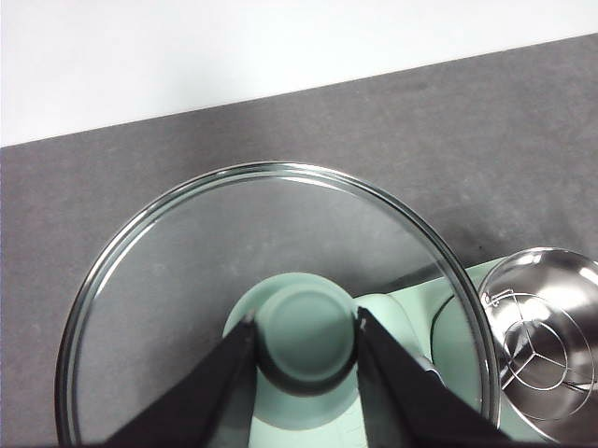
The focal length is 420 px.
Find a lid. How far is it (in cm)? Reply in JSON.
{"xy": [227, 235], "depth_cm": 43.3}
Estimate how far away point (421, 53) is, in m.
0.61
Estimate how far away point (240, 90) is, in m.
0.56
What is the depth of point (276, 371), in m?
0.11
